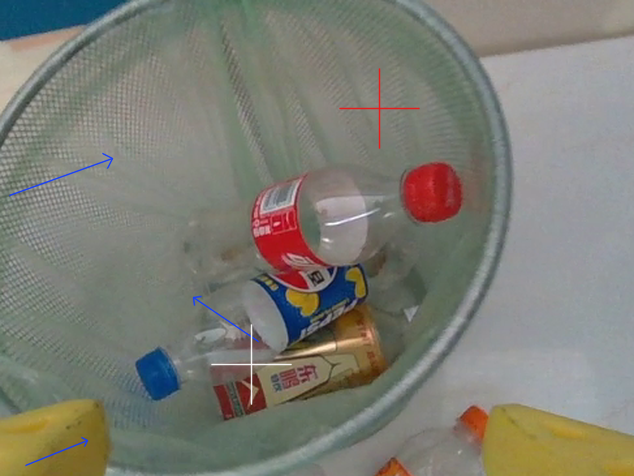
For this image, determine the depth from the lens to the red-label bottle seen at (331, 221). 30.0 cm
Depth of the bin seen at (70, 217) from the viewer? 30.9 cm
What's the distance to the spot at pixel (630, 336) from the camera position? 42.8 cm
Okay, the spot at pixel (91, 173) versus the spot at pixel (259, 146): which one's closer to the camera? The spot at pixel (91, 173)
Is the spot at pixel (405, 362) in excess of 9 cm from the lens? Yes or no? Yes
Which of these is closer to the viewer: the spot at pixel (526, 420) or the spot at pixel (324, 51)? The spot at pixel (526, 420)
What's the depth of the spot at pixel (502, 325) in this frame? 44.9 cm
